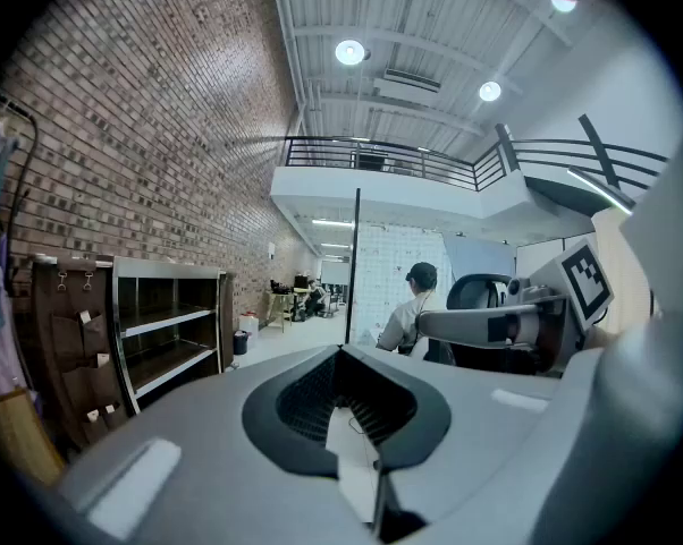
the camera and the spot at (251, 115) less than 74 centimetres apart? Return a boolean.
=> False
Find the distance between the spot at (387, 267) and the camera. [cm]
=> Looks like 216.0 centimetres.
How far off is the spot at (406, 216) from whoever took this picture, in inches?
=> Close to 131.3 inches.
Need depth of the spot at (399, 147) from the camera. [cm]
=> I'd say 306.1 centimetres.
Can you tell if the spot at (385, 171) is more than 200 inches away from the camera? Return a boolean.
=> False
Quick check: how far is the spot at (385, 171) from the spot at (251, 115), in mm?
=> Around 2429 millimetres, point to point.
